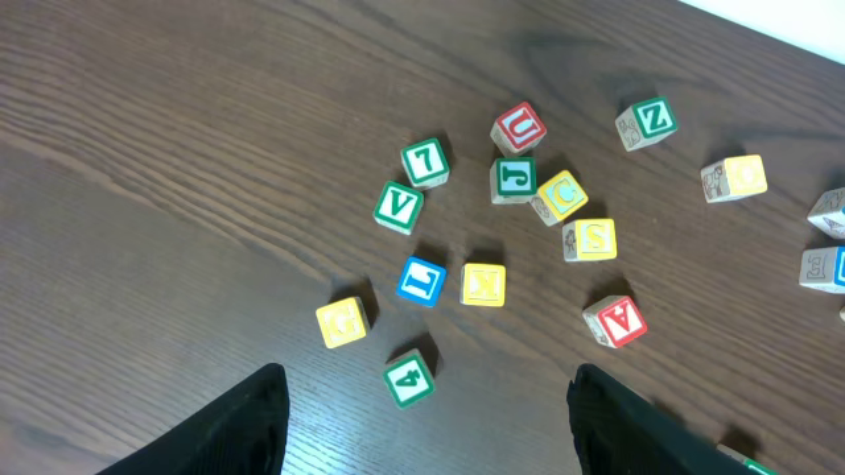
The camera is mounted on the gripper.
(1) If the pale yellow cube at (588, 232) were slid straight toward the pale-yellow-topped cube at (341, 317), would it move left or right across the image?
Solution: left
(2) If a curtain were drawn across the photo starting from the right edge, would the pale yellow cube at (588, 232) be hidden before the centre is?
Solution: yes
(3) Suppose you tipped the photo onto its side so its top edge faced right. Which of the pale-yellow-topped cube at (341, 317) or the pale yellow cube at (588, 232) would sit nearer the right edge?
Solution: the pale yellow cube
